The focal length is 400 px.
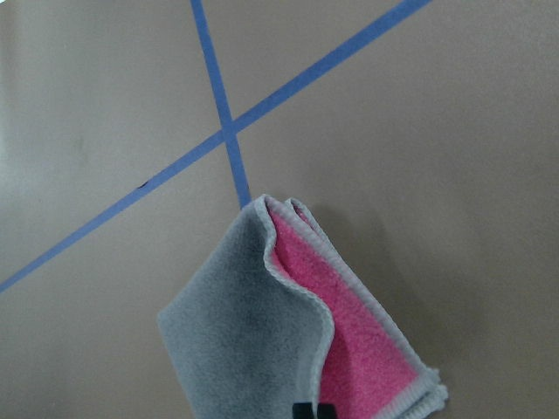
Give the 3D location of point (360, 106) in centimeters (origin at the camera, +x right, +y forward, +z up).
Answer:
(4.3, 21.7, 5.5)

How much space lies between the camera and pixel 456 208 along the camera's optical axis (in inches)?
7.17

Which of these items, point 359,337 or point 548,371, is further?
point 359,337

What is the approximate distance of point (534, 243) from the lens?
0.16 metres

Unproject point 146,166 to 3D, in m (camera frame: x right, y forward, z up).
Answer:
(-0.107, 0.325, 0.034)

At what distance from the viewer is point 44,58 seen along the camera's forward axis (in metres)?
0.47

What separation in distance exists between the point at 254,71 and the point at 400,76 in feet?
0.34

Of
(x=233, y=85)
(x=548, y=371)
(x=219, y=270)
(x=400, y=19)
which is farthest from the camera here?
(x=233, y=85)

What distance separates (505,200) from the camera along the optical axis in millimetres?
171

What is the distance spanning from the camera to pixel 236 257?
0.23m

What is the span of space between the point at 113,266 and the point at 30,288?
5.94 inches

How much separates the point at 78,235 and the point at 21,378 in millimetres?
167

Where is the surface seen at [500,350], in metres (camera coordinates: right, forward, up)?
(0.090, 0.165, -0.059)

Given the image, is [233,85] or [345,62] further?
[233,85]

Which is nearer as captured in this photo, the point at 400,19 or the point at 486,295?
the point at 486,295

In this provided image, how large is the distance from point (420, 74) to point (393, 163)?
4.6cm

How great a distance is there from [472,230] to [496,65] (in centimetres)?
7.4

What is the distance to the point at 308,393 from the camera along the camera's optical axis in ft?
0.61

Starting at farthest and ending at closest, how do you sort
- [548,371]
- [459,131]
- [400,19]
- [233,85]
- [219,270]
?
[233,85]
[219,270]
[400,19]
[459,131]
[548,371]

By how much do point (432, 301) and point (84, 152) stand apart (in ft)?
1.12

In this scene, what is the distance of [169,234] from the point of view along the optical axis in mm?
296

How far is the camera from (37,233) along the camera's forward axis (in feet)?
1.39

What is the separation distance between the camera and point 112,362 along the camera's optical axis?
31.8 centimetres
